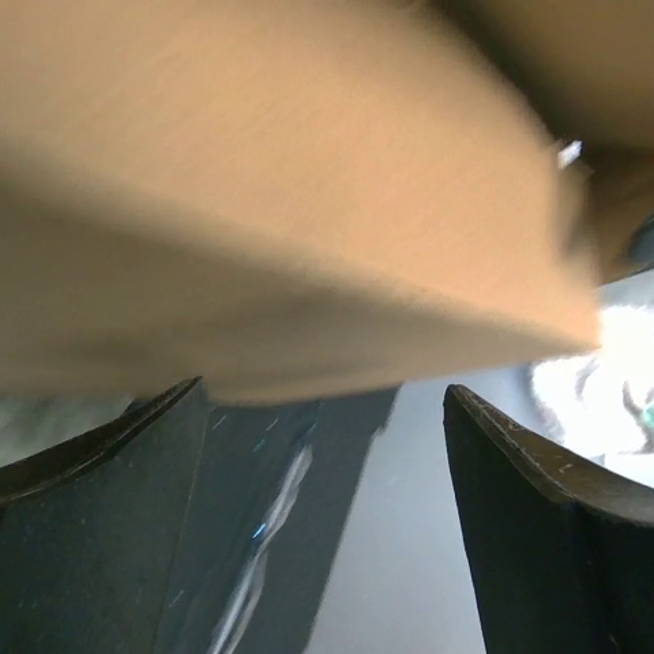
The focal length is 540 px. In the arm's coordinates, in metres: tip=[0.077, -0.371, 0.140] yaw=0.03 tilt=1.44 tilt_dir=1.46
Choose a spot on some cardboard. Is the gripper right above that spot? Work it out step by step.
Cardboard: at (281, 200)
Spot straight below the gripper: (100, 462)
Gap right in the image ≈ -0.052 m (as if seen from straight overhead; perspective puts the point's pixel right of the landing spot)
Gap up in the image ≈ 0.014 m
Image right, in the arm's axes = (cos(yaw), sin(yaw)) = (cos(0.03), sin(0.03)) = (1.000, 0.030)
Image up, in the arm's axes = (-sin(yaw), cos(yaw)) = (-0.030, 1.000)
Move = gap right · image right + gap up · image up = -0.052 · (1.000, 0.030) + 0.014 · (-0.030, 1.000) = (-0.052, 0.012) m
New position = tip + move = (0.077, -0.371) + (-0.052, 0.012) = (0.025, -0.359) m
Length of the move = √((-0.052)² + 0.012²) = 0.053 m
Lined up (within 0.02 m)? 0.053 ≥ 0.02, so no
